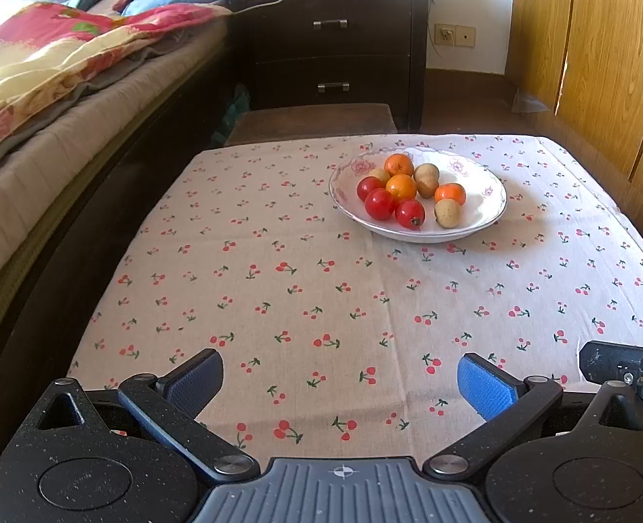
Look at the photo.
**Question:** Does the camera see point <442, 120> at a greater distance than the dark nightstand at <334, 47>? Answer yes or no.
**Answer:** yes

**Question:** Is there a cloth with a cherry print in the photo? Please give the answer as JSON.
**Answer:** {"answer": "yes"}

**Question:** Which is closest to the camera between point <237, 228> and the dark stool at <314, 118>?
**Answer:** point <237, 228>

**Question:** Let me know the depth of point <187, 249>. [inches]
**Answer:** 14.0

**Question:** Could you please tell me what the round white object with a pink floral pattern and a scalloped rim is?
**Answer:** It is a shallow dish or plate.

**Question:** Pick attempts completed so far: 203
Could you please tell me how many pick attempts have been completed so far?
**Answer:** So far, 203 pick attempts have been completed.

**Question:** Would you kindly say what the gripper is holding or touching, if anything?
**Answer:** The gripper is not holding anything.

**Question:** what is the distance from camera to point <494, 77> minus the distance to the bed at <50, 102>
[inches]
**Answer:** 38.5

